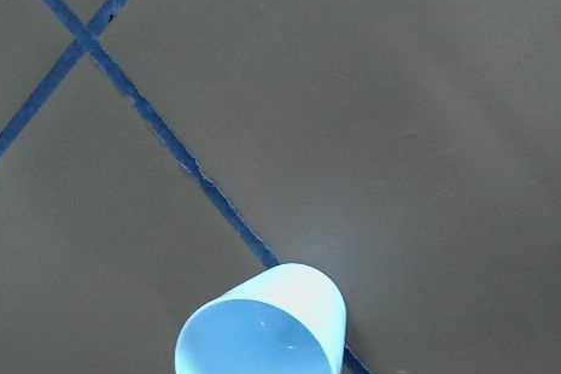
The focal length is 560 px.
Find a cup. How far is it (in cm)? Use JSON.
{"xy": [258, 352], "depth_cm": 30.9}
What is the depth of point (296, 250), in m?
0.32
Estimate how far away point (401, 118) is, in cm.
28.1
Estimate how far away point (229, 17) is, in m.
0.29
